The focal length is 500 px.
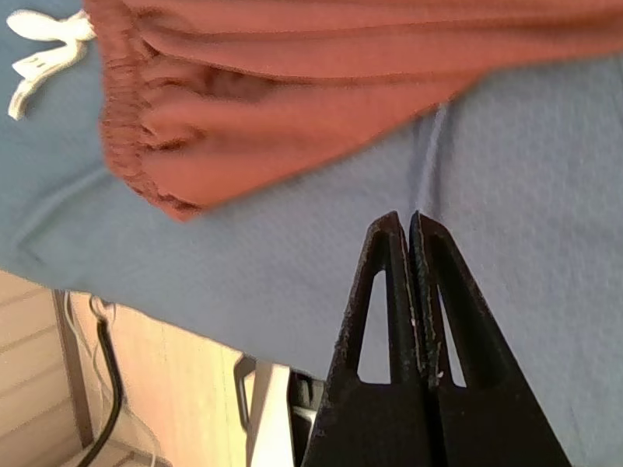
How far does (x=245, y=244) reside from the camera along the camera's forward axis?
343mm

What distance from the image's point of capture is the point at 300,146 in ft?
0.87

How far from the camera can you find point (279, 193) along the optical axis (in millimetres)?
311

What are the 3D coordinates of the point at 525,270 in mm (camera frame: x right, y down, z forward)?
(106, 18, 238)

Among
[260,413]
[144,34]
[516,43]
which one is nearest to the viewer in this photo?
[516,43]

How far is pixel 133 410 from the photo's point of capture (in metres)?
1.66

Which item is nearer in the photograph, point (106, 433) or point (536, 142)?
point (536, 142)

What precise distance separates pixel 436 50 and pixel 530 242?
10.0 cm

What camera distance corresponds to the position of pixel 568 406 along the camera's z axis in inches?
9.68

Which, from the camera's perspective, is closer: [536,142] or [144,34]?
[536,142]

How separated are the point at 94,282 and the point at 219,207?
19.1 cm

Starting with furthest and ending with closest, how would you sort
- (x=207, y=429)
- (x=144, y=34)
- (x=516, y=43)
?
(x=207, y=429), (x=144, y=34), (x=516, y=43)

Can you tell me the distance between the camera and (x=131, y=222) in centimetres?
40.0

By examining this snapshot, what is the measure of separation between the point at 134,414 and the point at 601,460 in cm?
165.0

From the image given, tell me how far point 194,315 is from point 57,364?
5.096 feet

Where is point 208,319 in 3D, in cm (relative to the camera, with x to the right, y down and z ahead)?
(-8.0, 6.8, 40.3)

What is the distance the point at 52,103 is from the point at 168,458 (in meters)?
1.48

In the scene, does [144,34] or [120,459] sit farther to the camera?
[120,459]

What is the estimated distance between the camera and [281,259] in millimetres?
328

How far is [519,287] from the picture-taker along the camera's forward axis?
242mm

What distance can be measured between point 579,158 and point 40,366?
1.83m

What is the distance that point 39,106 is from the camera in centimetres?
41.7

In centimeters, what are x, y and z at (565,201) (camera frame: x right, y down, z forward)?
(11.7, -1.5, 21.9)
